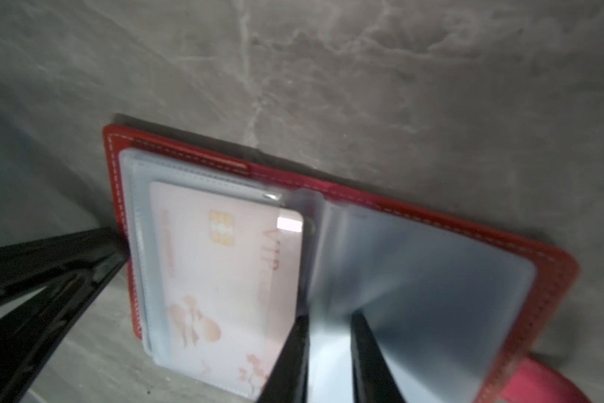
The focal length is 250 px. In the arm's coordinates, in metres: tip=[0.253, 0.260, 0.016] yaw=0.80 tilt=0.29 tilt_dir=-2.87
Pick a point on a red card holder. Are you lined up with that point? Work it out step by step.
Red card holder: pixel (557, 268)
Where the gripper would land: (323, 329)
Offset right in the image ~ 0.069 m
Offset up in the image ~ 0.032 m
Image right, in the arm's axes = (cos(yaw), sin(yaw)) = (cos(0.80), sin(0.80)) = (0.697, 0.717)
Image up, in the arm's axes = (-sin(yaw), cos(yaw)) = (-0.717, 0.697)
Move = offset right * image right + offset up * image up = 0.069 * (0.697, 0.717) + 0.032 * (-0.717, 0.697) = (0.025, 0.072) m
Target = tip + move = (0.253, 0.260) + (0.025, 0.072) = (0.278, 0.332) m
Distance to move = sqrt(0.025**2 + 0.072**2) = 0.076 m
Lined up (within 0.02 m)? 0.076 >= 0.02, so no
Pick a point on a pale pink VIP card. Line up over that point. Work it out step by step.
Pale pink VIP card: pixel (228, 243)
Where the gripper would land: (323, 329)
Offset right in the image ~ -0.033 m
Offset up in the image ~ 0.032 m
Image right, in the arm's axes = (cos(yaw), sin(yaw)) = (cos(0.80), sin(0.80)) = (0.697, 0.717)
Image up, in the arm's axes = (-sin(yaw), cos(yaw)) = (-0.717, 0.697)
Move = offset right * image right + offset up * image up = -0.033 * (0.697, 0.717) + 0.032 * (-0.717, 0.697) = (-0.046, -0.001) m
Target = tip + move = (0.253, 0.260) + (-0.046, -0.001) = (0.207, 0.259) m
Distance to move = sqrt((-0.046)**2 + (-0.001)**2) = 0.046 m
Lined up before the move (within 0.02 m)? 0.046 >= 0.02, so no
